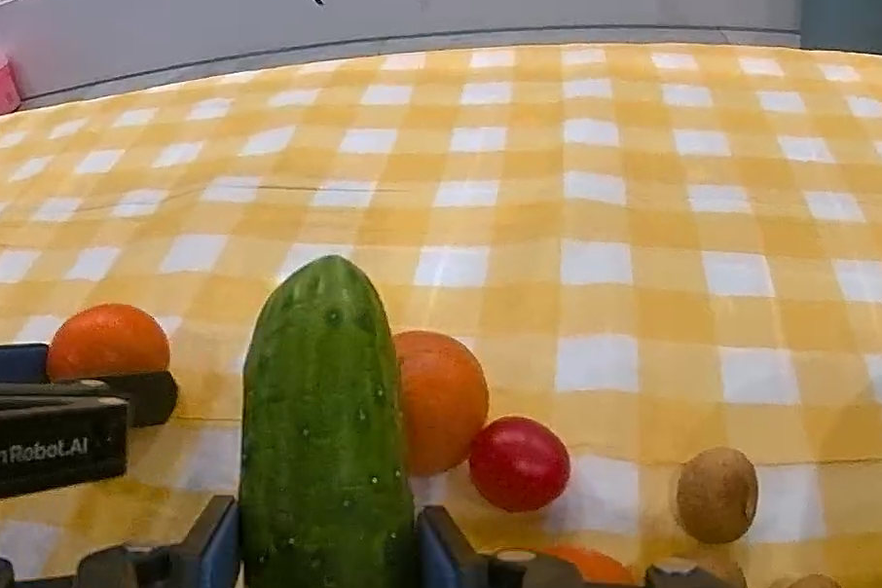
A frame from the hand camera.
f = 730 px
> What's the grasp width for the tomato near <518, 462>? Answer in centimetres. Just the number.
2.9
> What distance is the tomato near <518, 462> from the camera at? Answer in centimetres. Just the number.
20.9
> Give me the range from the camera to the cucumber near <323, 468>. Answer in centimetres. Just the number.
13.2
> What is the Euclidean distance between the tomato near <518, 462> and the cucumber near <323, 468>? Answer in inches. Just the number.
3.8
